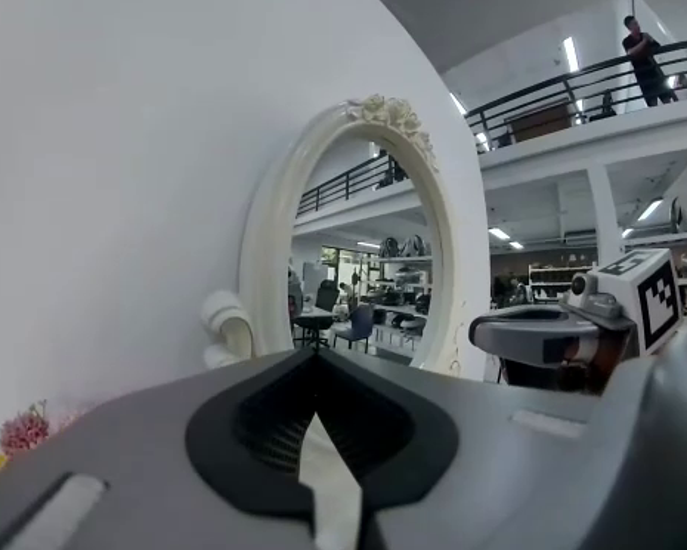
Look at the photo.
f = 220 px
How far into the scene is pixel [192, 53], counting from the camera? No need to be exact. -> 184 millimeters.
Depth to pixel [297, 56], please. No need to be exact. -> 294 millimeters.
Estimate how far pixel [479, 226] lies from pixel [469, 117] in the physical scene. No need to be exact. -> 3285 millimeters.
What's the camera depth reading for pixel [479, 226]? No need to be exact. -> 898 millimeters.
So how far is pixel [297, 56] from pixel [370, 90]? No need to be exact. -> 197 millimeters.
